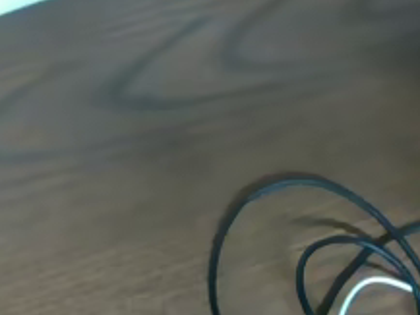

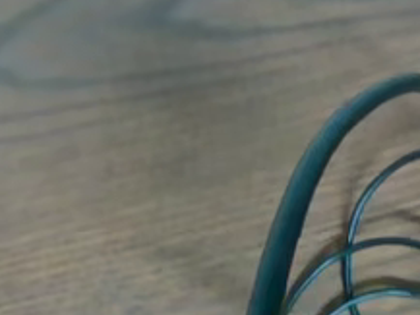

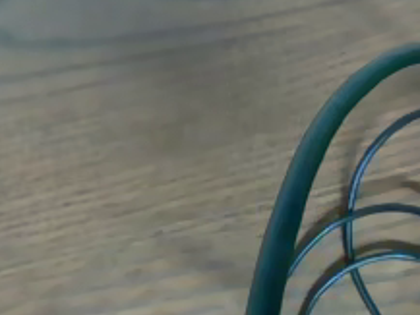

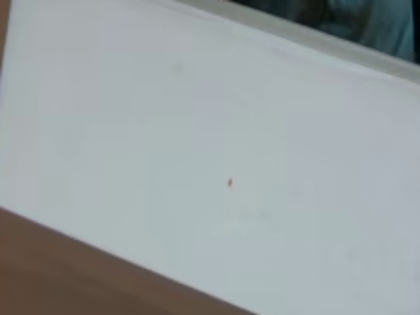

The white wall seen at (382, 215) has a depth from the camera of 778 millimeters.
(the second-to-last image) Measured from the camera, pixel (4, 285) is 345 millimeters away.
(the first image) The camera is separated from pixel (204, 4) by 505 millimeters.
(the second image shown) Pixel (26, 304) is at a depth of 350 millimeters.
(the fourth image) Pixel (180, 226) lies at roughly 863 millimeters from the camera.
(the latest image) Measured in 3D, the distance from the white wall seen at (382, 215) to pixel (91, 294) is 381 millimeters.
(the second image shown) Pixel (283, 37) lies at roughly 394 millimeters from the camera.
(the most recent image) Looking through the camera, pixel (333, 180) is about 786 millimeters away.
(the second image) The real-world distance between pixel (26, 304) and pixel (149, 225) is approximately 82 millimeters.
